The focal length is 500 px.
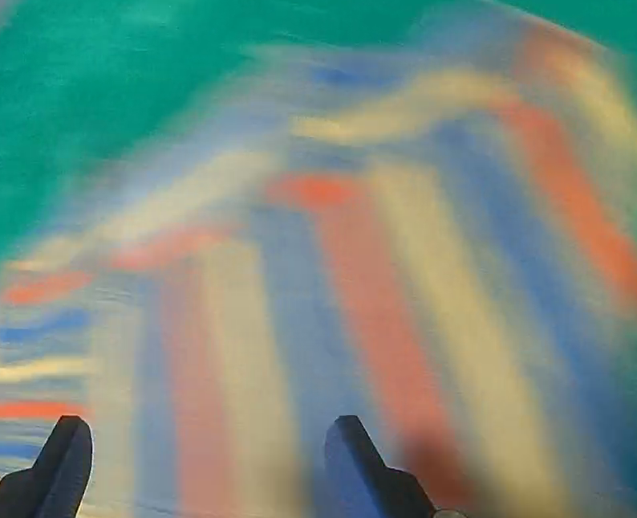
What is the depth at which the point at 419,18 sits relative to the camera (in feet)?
0.677

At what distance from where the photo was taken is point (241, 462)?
167 millimetres

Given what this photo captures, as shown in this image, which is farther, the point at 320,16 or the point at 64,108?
the point at 64,108

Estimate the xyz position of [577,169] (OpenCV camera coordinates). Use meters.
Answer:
(0.087, -0.030, 0.147)

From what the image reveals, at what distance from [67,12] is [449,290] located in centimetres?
61.1

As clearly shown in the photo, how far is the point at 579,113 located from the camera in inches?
5.93

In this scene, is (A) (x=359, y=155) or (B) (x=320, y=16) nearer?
(A) (x=359, y=155)

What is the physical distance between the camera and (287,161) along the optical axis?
8.29 inches

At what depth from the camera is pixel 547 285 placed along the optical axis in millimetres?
140

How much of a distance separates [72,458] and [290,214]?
0.425ft

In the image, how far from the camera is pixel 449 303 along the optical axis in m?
0.154

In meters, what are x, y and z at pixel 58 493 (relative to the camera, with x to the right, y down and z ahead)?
(-0.050, 0.047, 0.081)

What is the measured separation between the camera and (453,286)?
0.156 m

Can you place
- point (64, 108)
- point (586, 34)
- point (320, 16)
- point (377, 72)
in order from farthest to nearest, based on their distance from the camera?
point (64, 108), point (320, 16), point (377, 72), point (586, 34)

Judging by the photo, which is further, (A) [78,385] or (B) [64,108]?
(B) [64,108]

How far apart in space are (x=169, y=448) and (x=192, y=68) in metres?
0.226

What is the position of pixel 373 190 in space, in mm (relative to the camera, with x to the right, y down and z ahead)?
(21, -25, 184)

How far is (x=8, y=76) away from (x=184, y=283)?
0.592 metres

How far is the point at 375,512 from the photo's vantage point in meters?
0.085

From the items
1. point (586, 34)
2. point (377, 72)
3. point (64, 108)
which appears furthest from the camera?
point (64, 108)

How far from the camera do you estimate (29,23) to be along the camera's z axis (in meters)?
0.637

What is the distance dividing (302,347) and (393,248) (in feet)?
0.155
